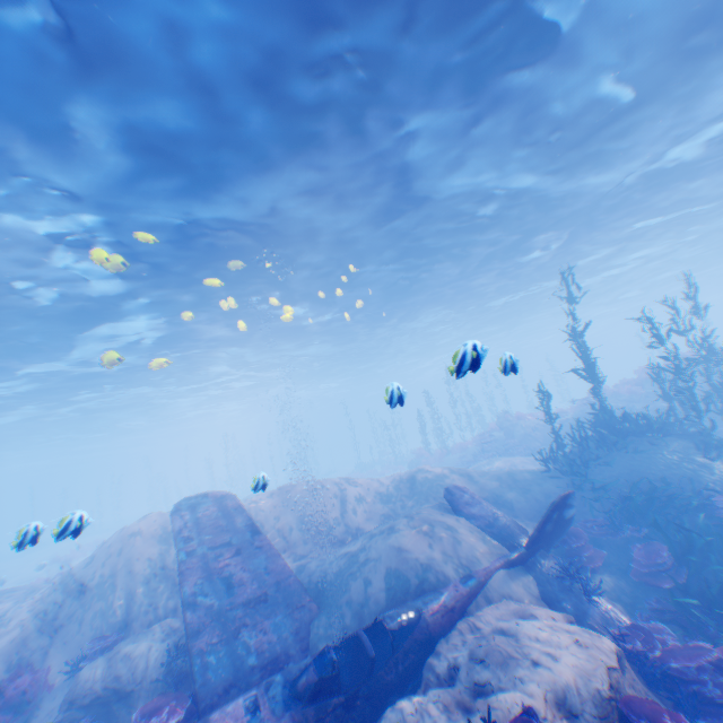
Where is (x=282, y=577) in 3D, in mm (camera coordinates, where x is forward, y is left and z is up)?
(8766, 1904, -5246)

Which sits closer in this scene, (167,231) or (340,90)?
(340,90)

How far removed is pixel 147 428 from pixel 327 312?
158 feet

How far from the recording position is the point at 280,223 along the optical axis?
13.6 metres

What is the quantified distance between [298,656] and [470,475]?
26.9 ft

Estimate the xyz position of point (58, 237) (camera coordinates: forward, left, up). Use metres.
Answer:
(11.62, 9.75, 3.98)

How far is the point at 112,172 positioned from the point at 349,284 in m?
12.5

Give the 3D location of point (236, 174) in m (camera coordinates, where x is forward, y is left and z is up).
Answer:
(10.79, 3.73, 5.58)

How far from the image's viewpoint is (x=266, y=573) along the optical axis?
883 cm

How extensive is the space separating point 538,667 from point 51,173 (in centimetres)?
1457

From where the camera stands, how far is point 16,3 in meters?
6.07

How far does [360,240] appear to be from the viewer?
1616 cm

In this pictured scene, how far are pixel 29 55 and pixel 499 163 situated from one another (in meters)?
13.0

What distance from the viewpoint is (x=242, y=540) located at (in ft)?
31.5

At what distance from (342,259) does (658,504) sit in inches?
584

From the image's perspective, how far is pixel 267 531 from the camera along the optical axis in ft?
39.0

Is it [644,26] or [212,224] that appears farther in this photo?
[212,224]

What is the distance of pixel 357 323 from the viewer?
2845 centimetres

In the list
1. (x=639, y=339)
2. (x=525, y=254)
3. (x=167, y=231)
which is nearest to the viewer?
(x=167, y=231)

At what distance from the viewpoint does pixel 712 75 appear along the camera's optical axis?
37.2ft

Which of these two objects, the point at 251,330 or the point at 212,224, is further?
the point at 251,330

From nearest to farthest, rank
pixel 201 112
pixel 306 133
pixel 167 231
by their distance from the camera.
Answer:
pixel 201 112
pixel 306 133
pixel 167 231

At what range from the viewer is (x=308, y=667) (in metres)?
5.77
